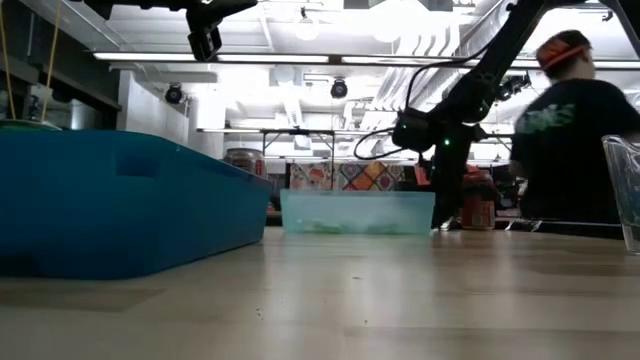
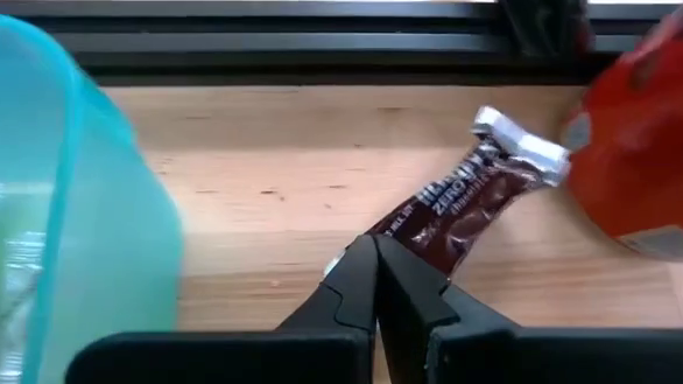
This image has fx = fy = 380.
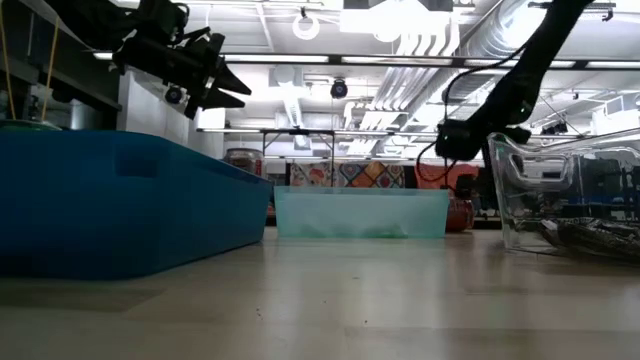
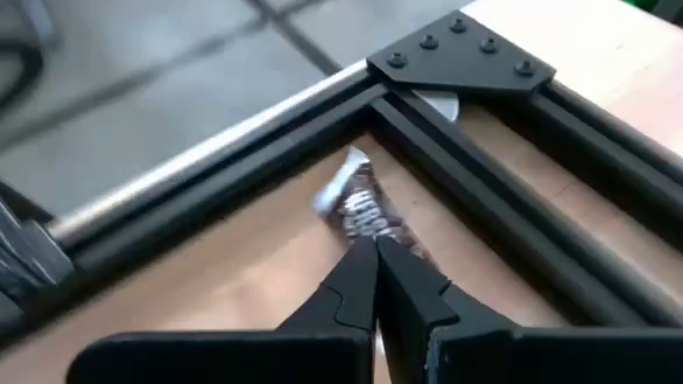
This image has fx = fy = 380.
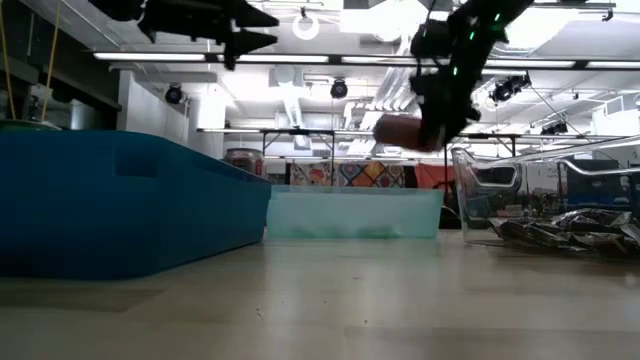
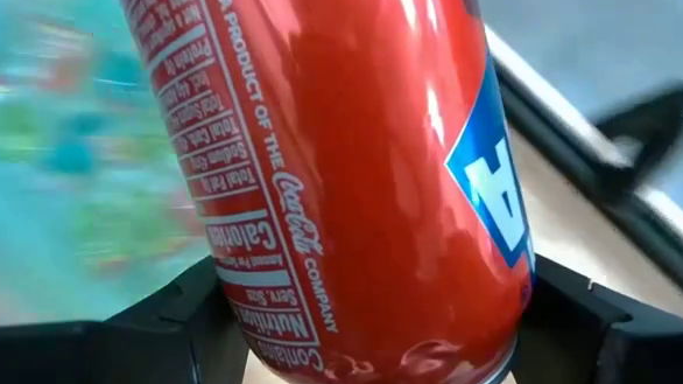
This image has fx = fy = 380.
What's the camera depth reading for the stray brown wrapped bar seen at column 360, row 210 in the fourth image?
5.5 inches.

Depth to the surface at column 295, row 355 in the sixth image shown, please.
2.5 inches.

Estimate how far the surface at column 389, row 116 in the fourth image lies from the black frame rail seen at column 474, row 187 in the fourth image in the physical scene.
1.8 inches.

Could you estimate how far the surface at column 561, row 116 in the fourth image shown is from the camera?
6.3 inches.

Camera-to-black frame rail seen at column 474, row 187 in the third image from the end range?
5.6 inches.

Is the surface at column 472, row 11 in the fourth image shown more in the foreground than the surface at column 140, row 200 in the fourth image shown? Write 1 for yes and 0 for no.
0

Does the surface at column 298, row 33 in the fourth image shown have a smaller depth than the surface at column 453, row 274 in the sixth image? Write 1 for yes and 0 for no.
0

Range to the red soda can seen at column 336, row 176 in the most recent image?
2.2 inches.

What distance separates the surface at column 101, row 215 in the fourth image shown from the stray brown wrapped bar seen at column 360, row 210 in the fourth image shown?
3.8 inches.

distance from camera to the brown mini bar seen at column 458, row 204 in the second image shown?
4.2 inches.

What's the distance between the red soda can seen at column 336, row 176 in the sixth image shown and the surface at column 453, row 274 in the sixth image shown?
1.0 inches.

